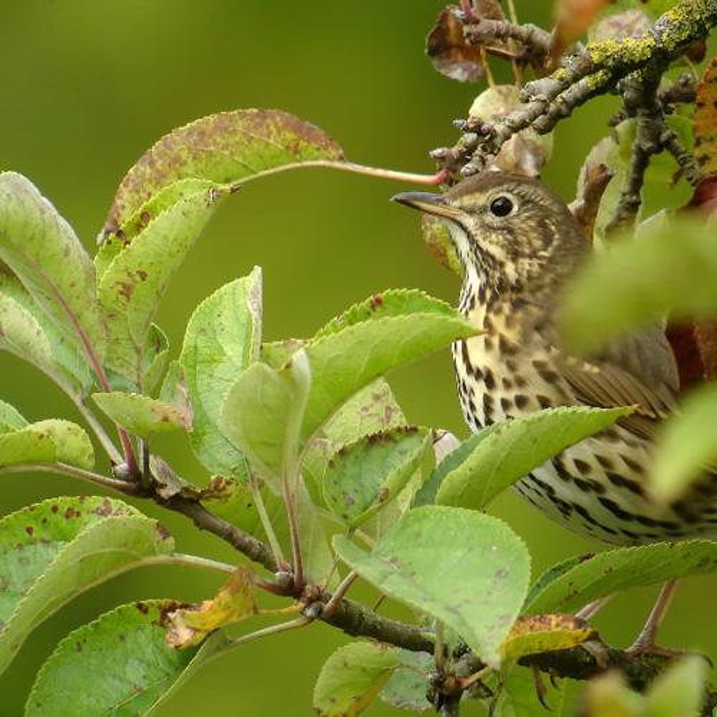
Q: How wide is the bird where the fingers would close on it?
A: roughly 73 mm
Q: distance camera the tree branch located at x=544, y=661
A: It's roughly 714 mm from the lens.
